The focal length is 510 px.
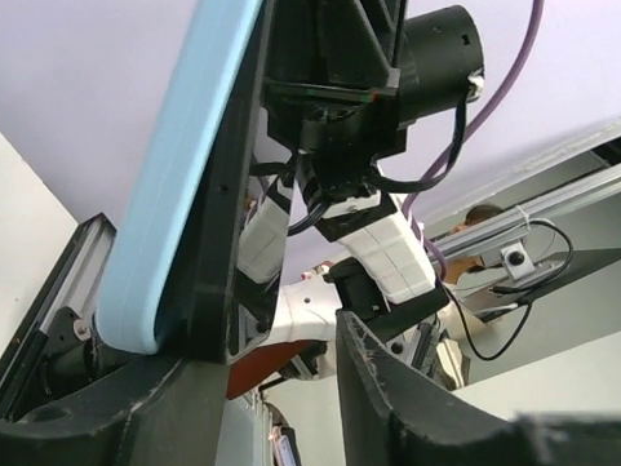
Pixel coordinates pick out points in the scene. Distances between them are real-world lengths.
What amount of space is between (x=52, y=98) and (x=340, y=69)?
0.636 metres

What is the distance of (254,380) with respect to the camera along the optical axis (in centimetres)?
89.8

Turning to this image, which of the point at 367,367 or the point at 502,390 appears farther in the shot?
the point at 502,390

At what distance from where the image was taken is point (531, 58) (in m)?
0.775

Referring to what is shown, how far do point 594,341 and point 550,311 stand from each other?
326mm

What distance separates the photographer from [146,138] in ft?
2.435

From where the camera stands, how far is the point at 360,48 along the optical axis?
0.566ft

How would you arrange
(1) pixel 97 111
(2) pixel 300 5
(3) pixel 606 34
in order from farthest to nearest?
(3) pixel 606 34
(1) pixel 97 111
(2) pixel 300 5

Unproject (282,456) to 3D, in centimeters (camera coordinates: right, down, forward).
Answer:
(-7.2, 56.2, 124.6)

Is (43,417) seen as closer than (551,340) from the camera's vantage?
Yes

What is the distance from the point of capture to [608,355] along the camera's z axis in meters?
2.448

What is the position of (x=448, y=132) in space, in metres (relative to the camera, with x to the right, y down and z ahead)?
(0.218, -0.159, 0.817)

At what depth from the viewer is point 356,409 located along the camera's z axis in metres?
0.092

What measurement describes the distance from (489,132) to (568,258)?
0.795 ft

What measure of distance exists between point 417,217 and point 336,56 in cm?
74.1

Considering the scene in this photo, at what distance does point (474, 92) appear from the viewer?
29.3cm

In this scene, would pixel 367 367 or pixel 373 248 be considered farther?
pixel 373 248

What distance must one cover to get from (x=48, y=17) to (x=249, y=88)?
0.667m

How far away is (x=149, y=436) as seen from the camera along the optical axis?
2.79 inches

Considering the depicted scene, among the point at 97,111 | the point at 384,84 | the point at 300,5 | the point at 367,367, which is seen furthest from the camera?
the point at 97,111

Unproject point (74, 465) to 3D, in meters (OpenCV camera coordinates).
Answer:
(-0.023, 0.023, 0.048)

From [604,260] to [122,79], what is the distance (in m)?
0.693

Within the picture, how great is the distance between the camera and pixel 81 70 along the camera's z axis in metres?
0.678
